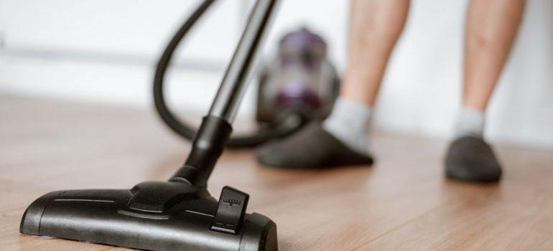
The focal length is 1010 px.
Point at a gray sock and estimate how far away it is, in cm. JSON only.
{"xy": [350, 124], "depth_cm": 220.2}
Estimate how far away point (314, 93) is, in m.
2.938
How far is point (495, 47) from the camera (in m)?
2.168
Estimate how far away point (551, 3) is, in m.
2.811
